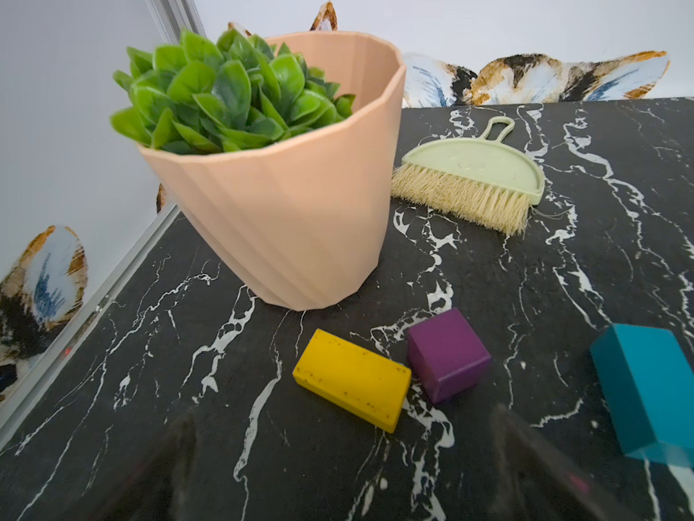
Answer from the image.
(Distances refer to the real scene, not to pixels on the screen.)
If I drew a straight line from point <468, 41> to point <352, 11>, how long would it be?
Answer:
Roughly 13.9 centimeters.
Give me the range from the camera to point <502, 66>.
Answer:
Roughly 35.9 centimeters.
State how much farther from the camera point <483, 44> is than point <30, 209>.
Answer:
Roughly 9.7 centimeters.
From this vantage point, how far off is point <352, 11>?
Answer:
Roughly 35.2 centimeters.
